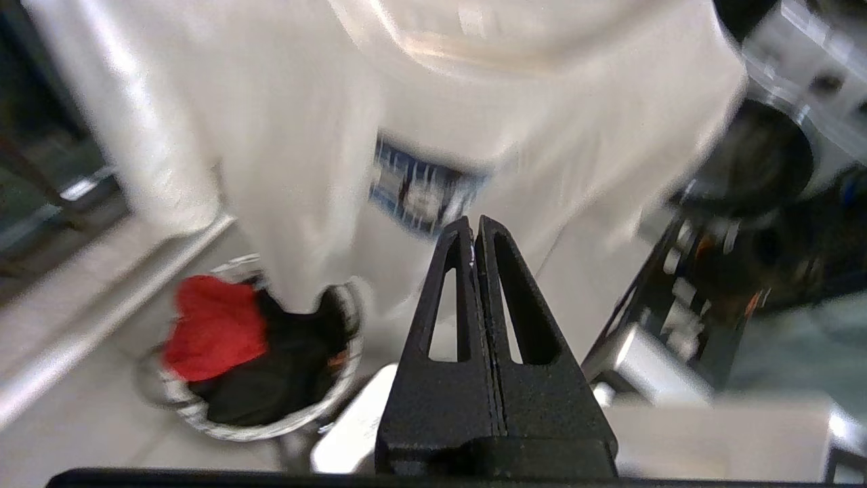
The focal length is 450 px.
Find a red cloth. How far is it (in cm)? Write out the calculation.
Position in the image: (218, 334)
Edge pixels: (209, 378), (229, 283)
Size in the image = √((229 − 209)² + (378 − 283)²) = 97 px
Real size ≈ 18.5 cm
Depth = focal length × real size / size in the image = 450 × 18.5 / 97 = 85.8 cm
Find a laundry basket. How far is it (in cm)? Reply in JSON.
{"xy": [242, 270], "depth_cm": 94.0}
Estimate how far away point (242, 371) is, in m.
0.84
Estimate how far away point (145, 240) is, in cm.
99.1
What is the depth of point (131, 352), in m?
0.98
